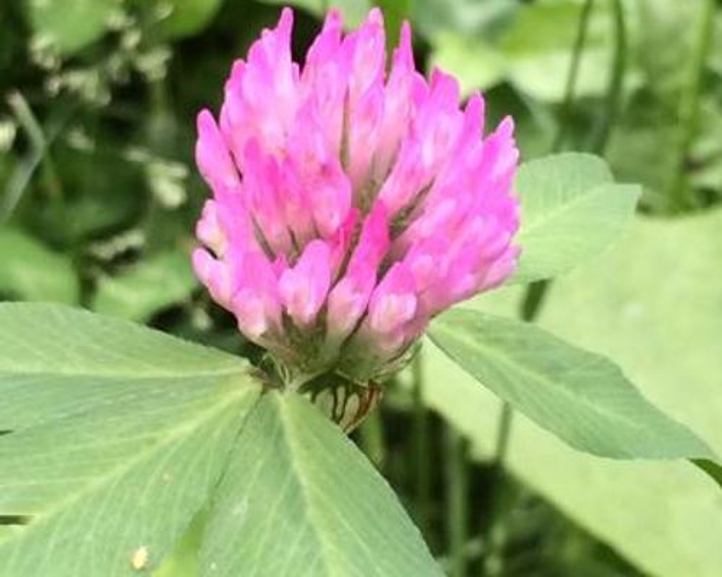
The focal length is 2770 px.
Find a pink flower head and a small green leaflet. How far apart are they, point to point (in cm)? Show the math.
Pink flower head: at (350, 199), depth ≈ 19.7 cm
Small green leaflet: at (563, 387), depth ≈ 21.1 cm
Offset across the image ≈ 2.1 cm
Depth offset = 21.1 − 19.7 = 1.4 cm
Straight-line distance = √(offset across the image² + depth offset²) = √(2.1² + 1.4²) = 2.5 cm
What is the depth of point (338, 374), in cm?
20.6
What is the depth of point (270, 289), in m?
0.198
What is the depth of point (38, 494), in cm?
19.3
